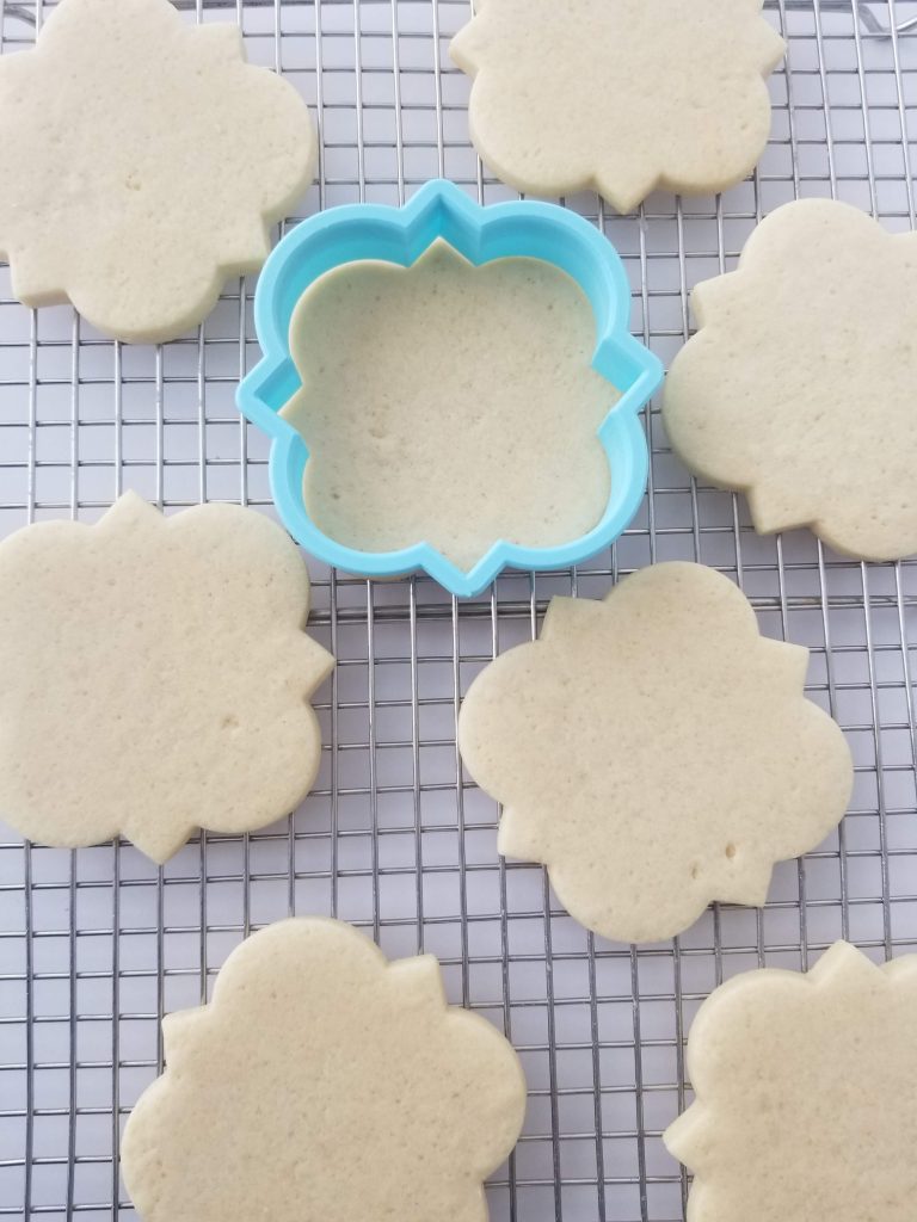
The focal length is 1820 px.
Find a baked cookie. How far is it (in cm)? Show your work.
Location: (653, 751)
Edges: (466, 699), (844, 806)
Apparent span = √((844 - 466)² + (806 - 699)²) = 393 px
True span ≈ 9.0 cm
Distance from the camera = focal length · true span / apparent span = 1820 · 9.0 / 393 = 41.7 cm
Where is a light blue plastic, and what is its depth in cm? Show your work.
Location: (475, 246)
Edges: (256, 297), (638, 414)
Apparent span = √((638 - 256)² + (414 - 297)²) = 400 px
True span ≈ 8.9 cm
Distance from the camera = focal length · true span / apparent span = 1820 · 8.9 / 400 = 40.5 cm
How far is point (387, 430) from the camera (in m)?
0.426
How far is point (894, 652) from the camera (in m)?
0.438
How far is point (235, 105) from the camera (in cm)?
43.1
